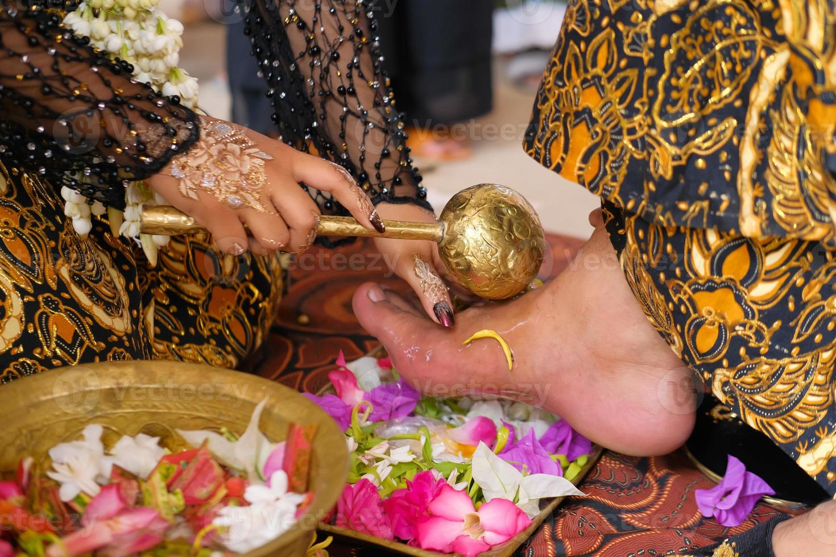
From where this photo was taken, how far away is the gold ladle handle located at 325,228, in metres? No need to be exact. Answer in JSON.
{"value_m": 0.86}
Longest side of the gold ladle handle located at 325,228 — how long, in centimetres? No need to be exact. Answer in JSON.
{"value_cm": 21}
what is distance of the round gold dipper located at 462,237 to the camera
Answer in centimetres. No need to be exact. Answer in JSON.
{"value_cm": 94}
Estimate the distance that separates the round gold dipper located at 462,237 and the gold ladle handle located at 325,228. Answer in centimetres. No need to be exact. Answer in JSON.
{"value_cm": 12}
